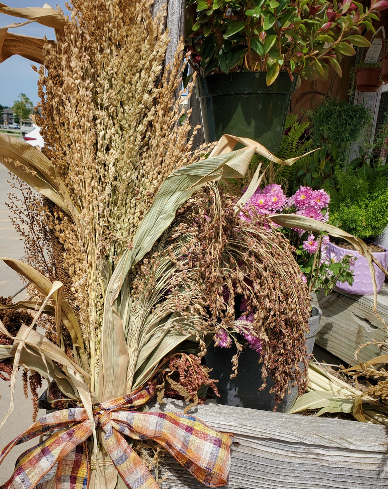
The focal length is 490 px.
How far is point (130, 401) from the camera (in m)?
0.870
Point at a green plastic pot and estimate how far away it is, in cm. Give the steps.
Pixel: (245, 106)
Edges: (200, 102), (287, 109)
Size in the image = √((287 - 200)² + (109 - 102)²) = 87 px
True size ≈ 18.9 cm
Distance from the camera = focal length · true size / size in the image = 490 · 18.9 / 87 = 106.4 cm
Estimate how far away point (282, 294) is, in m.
0.865
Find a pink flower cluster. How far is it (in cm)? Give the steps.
Pixel: (298, 200)
Edges: (250, 198), (327, 205)
Size in the image = √((327 - 250)² + (205 - 198)²) = 77 px
True size ≈ 17.0 cm
Distance from the camera = focal length · true size / size in the image = 490 · 17.0 / 77 = 108.2 cm
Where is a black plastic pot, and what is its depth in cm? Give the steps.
Pixel: (251, 375)
Edges: (218, 391), (313, 345)
Size in the image = √((313 - 218)² + (391 - 345)²) = 106 px
True size ≈ 22.0 cm
Distance from the camera = focal length · true size / size in the image = 490 · 22.0 / 106 = 101.7 cm
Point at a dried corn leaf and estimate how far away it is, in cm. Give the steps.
Pixel: (146, 241)
Edges: (99, 394), (226, 136)
Size in the image = √((226 - 99)² + (394 - 136)²) = 288 px
True size ≈ 50.2 cm
Distance from the camera = focal length · true size / size in the image = 490 · 50.2 / 288 = 85.4 cm
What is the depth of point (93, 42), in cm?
86.9
